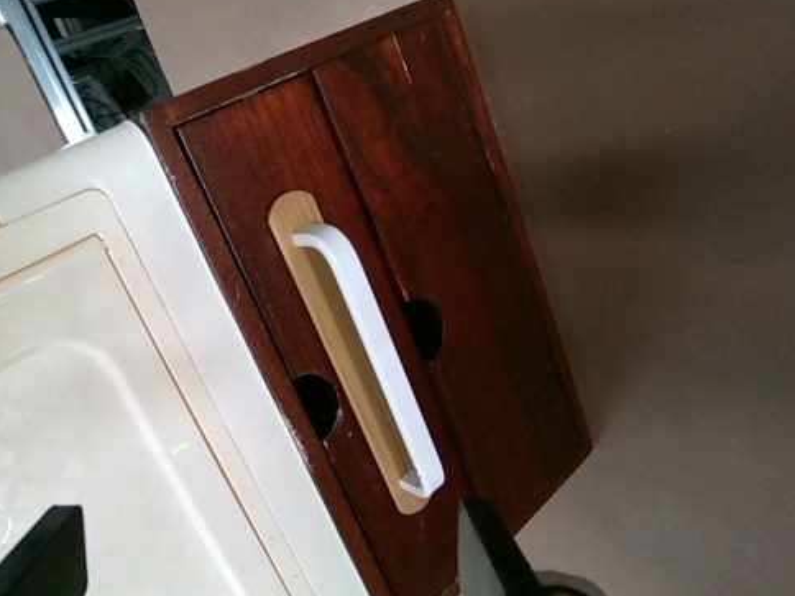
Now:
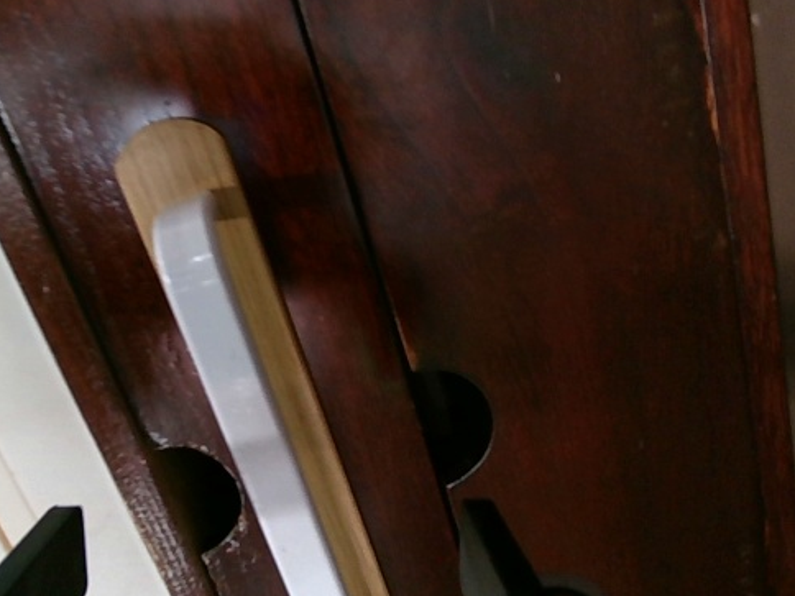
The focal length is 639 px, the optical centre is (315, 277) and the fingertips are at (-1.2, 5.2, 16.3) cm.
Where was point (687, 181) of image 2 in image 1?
[488, 192]
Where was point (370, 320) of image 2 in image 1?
[385, 279]
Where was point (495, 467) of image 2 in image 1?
[448, 347]
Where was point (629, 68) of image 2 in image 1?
[459, 147]
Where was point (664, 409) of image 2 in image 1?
[504, 301]
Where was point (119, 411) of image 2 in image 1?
[275, 358]
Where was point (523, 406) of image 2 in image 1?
[453, 311]
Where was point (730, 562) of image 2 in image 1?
[544, 374]
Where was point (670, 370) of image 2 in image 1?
[502, 281]
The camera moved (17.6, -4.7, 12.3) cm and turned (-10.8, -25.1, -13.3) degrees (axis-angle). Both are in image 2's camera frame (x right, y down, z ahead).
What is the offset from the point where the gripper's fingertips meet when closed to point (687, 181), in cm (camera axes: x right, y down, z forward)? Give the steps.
Match in image 1: (488, 192)
Lens distortion: small
Without the rotation = (488, 192) rotated by (10.8, 25.1, 13.3) degrees = (912, 118)
Disparity in x = 912 - 687 = 225 px
Pixels from centre = 912 - 315 = 597 px
Depth = (focal length · move right - pixels from centre · move ahead) / disparity = (639 · 17.6 - 597 · 12.3) / 225 = (11246.4 - 7343.1) / 225 = 3903.3 / 225 = 17.3 cm
Right of the camera = (x - centre x) · depth / focal length = (687 - 315) · 17.3 / 639 = 10.1 cm
Down from the camera = (y - centre y) · depth / focal length = (181 - 277) · 17.3 / 639 = -2.6 cm
From the fingertips = (right, down, depth) - fingertips = (10.1, -2.6, 17.3) - (-1.2, 5.2, 16.3) = (11.3, -7.8, 1.0) cm
Would the fingertips close on that exact spot? no
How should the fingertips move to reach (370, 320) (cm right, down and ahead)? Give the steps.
Match in image 1: (385, 279)
Lens distortion: small
Without the rotation = (385, 279) rotated by (10.8, 25.1, 13.3) degrees = (719, 203)
Disparity in x = 719 - 370 = 349 px
Pixels from centre = 719 - 315 = 404 px
Depth = (focal length · move right - pixels from centre · move ahead) / disparity = (639 · 17.6 - 404 · 12.3) / 349 = (11246.4 - 4969.2) / 349 = 6277.2 / 349 = 18.0 cm
Right of the camera = (x - centre x) · depth / focal length = (370 - 315) · 18.0 / 639 = 1.5 cm
Down from the camera = (y - centre y) · depth / focal length = (320 - 277) · 18.0 / 639 = 1.2 cm
From the fingertips = (right, down, depth) - fingertips = (1.5, 1.2, 18.0) - (-1.2, 5.2, 16.3) = (2.7, -4.0, 1.7) cm
Would the fingertips close on that exact spot? no
